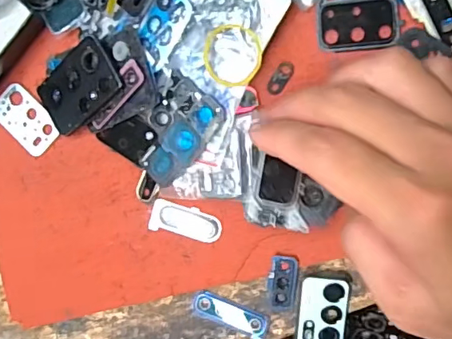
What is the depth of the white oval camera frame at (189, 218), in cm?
26.4
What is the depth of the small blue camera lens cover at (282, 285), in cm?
25.7
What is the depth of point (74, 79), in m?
0.258
